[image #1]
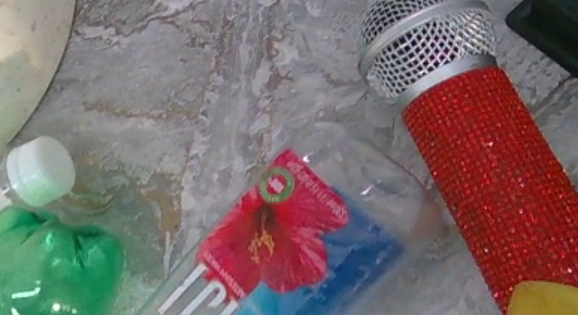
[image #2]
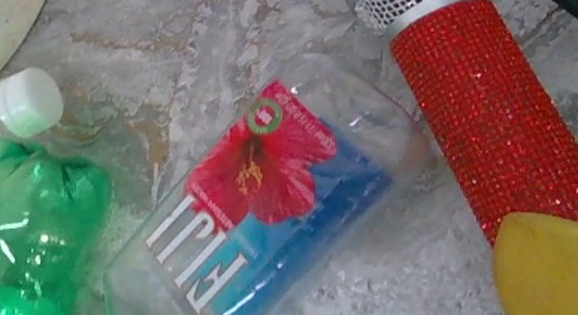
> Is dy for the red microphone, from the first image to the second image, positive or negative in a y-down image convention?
negative
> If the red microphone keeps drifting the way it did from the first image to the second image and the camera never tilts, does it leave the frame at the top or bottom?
top
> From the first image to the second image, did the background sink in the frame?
no
